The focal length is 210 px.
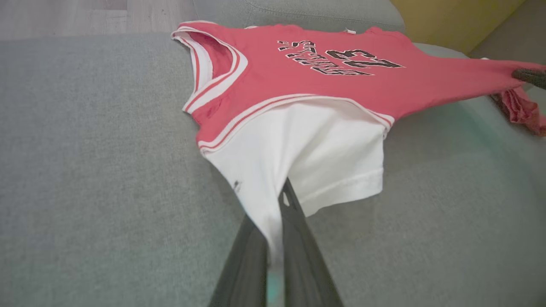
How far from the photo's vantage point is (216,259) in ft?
0.480

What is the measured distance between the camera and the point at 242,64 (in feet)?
0.756

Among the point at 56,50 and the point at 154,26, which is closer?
the point at 56,50

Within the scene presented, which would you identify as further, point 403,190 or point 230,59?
point 230,59

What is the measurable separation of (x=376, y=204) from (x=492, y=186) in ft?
0.655

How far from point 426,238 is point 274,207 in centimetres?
19.9

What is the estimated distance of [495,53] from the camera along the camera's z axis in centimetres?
70.7

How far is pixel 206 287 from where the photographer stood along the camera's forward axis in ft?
0.451

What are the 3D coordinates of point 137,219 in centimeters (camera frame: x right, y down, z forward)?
(-9.6, 4.1, 14.6)

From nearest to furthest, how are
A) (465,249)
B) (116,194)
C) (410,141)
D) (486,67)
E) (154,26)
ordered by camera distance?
(116,194) → (465,249) → (410,141) → (486,67) → (154,26)

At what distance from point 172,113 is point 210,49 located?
0.373ft

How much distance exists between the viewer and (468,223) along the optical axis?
22.2cm

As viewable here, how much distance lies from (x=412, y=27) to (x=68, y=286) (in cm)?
94.4

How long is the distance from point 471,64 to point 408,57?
85mm

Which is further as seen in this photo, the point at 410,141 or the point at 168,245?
the point at 410,141

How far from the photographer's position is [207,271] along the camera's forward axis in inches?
5.58

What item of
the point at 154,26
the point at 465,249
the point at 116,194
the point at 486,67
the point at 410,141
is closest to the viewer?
the point at 116,194

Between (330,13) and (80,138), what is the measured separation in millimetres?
565

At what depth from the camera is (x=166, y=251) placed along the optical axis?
0.463 feet

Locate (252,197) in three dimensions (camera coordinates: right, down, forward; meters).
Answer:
(-0.008, 0.014, 0.085)

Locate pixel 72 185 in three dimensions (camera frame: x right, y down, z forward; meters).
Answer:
(-0.147, 0.017, 0.147)

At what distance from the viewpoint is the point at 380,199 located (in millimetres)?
203

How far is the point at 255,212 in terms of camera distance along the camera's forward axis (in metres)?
0.078
